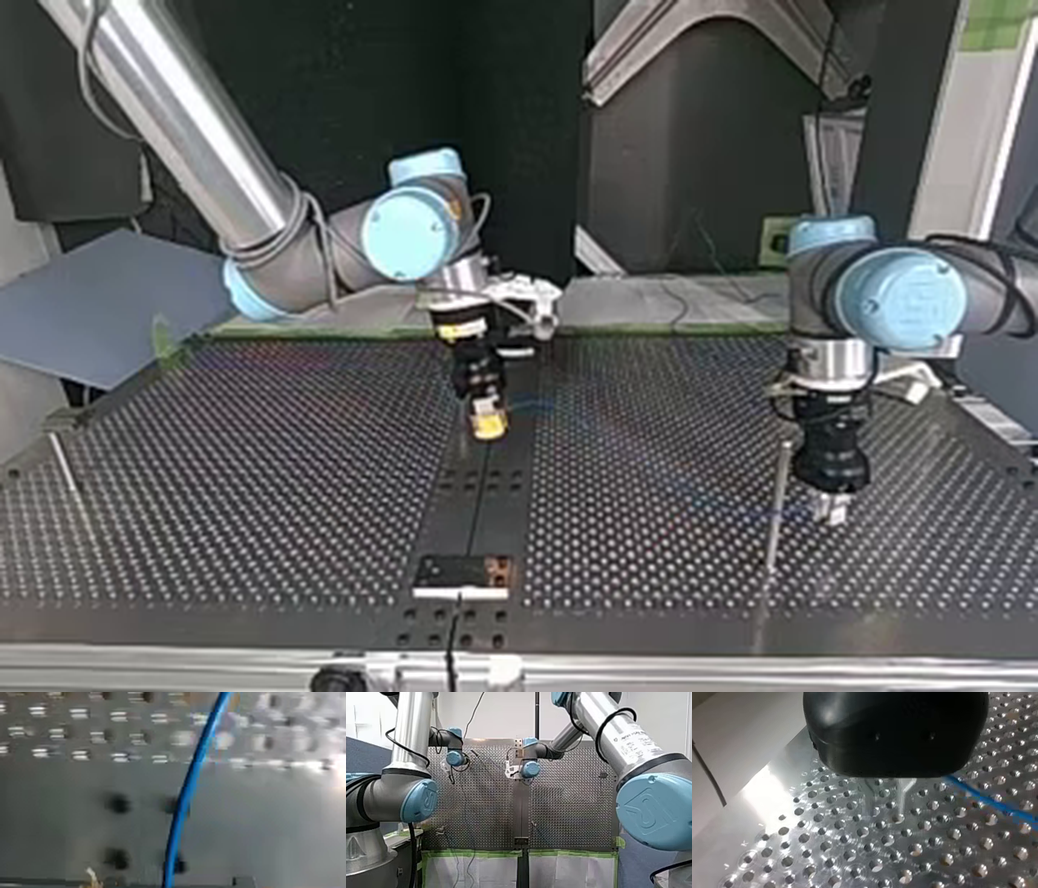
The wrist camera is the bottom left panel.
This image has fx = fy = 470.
Along the viewing direction, how far away is point column 166, row 762?
Answer:
about 23.8 centimeters
Along the viewing direction, how far away is point column 310, row 784?
Answer:
about 23.8 centimeters
Along the viewing direction, how far away is point column 170, row 723?
Answer:
about 23.5 centimeters
Along the viewing direction, how far away is point column 155, row 712?
Answer:
about 23.5 centimeters
Along the viewing direction, how far away is point column 301, row 846?
Answer:
about 24.2 centimeters
Along the viewing direction, how far away is point column 310, row 797?
Answer:
about 23.9 centimeters
